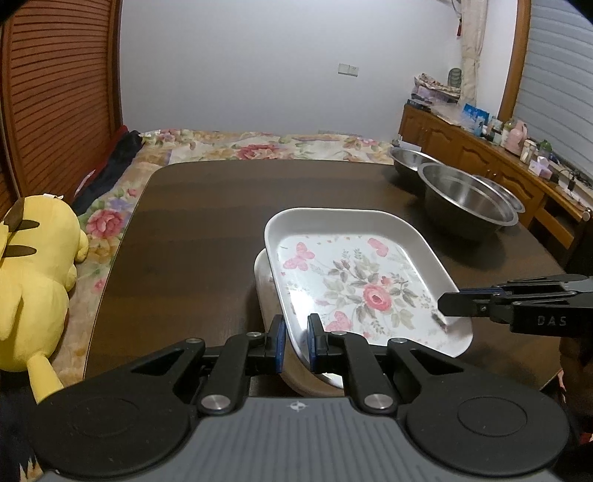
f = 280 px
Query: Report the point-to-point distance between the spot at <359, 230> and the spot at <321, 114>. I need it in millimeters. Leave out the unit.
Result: 2075
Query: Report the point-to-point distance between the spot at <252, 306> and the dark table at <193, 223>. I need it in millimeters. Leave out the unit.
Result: 137
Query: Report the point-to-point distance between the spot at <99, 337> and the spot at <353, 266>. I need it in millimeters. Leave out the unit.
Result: 216
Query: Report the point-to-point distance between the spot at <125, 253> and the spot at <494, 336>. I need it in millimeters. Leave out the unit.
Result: 379
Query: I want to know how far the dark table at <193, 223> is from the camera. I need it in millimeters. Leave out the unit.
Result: 290
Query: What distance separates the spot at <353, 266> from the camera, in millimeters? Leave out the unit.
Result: 225
